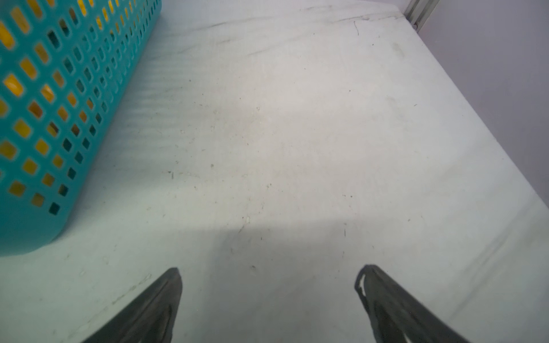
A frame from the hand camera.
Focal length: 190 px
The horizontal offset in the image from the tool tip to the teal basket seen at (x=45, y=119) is 11.7 cm to the left.
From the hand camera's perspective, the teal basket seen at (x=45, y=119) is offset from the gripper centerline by 6.5 cm up.
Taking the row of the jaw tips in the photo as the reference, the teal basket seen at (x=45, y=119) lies above it.
